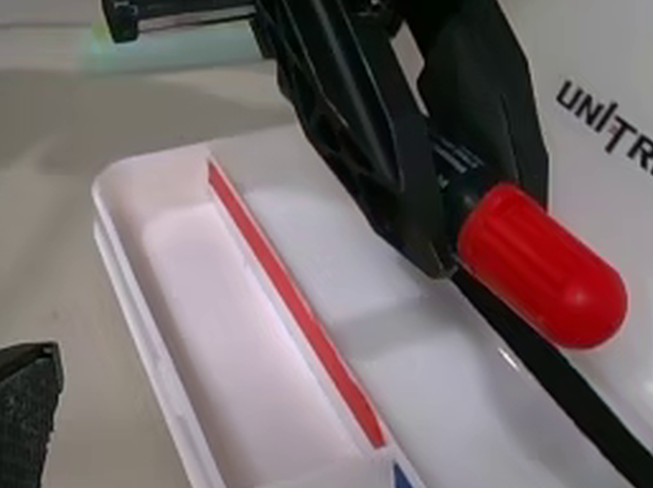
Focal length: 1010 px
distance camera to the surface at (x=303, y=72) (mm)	203
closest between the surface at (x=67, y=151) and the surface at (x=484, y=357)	surface at (x=484, y=357)
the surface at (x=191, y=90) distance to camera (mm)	359
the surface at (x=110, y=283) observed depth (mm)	269
